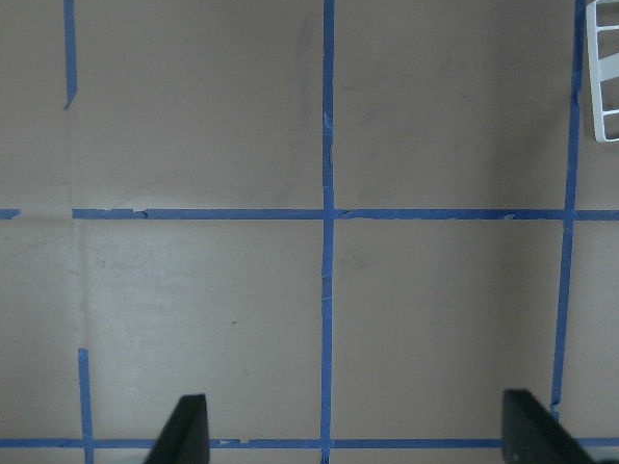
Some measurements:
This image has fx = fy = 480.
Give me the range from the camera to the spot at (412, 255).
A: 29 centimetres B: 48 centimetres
B
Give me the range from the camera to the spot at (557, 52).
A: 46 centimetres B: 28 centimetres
A
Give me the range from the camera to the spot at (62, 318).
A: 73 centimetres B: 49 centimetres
B
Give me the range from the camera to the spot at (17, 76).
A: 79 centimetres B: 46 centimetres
B
